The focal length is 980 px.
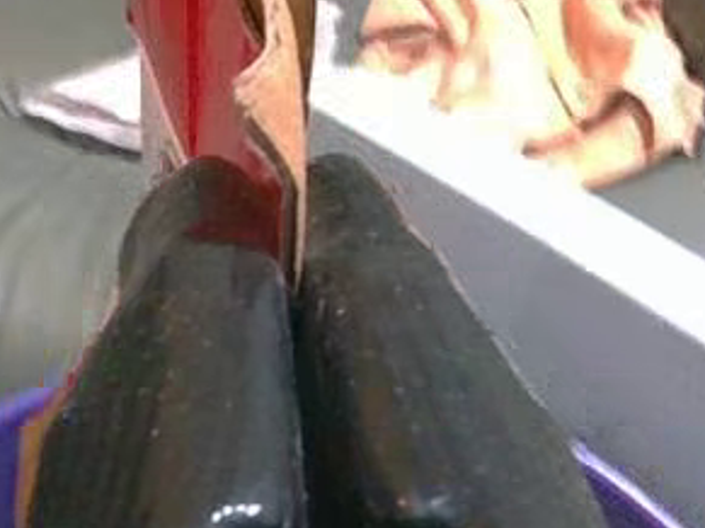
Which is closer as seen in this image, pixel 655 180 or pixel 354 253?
pixel 354 253

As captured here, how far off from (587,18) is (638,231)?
17.52 inches

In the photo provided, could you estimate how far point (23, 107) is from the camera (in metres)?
0.644

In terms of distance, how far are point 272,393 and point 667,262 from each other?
257 mm

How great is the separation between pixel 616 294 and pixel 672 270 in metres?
0.019

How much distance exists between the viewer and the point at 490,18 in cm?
71.1

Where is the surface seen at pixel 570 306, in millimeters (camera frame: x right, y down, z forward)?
(62, 11, 305)

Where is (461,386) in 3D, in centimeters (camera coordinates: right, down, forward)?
(0.6, 0.7, 6.4)

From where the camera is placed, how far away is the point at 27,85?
660 millimetres

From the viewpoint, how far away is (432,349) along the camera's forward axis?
6.5 centimetres

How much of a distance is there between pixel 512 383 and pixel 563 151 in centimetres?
59.8

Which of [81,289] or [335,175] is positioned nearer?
[335,175]

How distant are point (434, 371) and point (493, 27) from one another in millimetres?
672

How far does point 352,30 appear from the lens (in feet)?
2.443

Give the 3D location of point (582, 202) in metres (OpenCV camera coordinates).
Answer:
(0.069, -0.020, 0.314)

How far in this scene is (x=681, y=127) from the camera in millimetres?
645

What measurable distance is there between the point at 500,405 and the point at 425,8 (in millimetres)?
684

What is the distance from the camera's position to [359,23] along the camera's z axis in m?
0.752

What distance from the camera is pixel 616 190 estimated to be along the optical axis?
0.623 meters

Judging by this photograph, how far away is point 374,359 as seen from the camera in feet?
0.211
